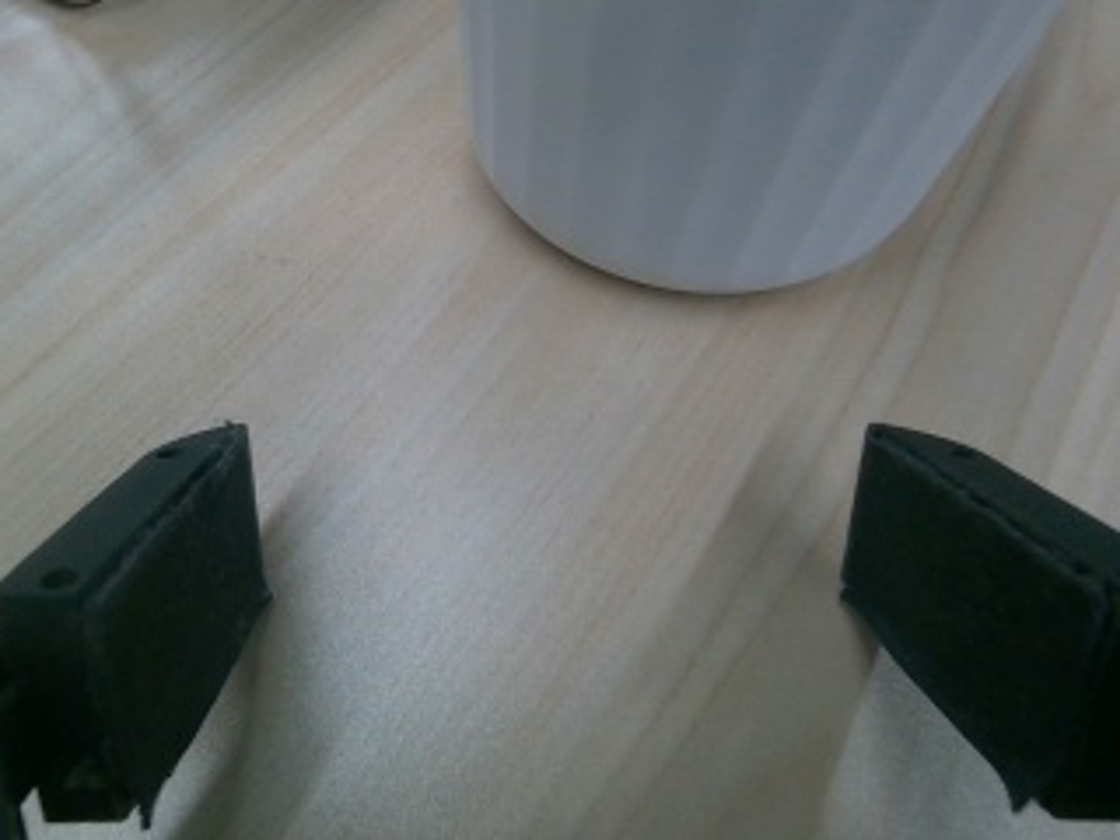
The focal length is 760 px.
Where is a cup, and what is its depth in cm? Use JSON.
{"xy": [719, 138], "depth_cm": 9.6}
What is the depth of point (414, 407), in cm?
11.6
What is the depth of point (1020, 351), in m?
0.12
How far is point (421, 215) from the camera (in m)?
0.14
